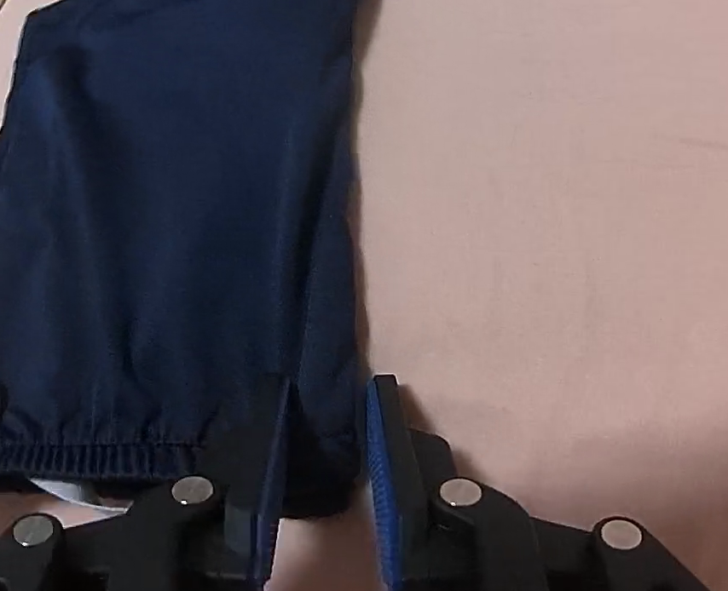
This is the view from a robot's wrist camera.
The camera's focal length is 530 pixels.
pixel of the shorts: (176,173)
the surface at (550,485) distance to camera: 11cm
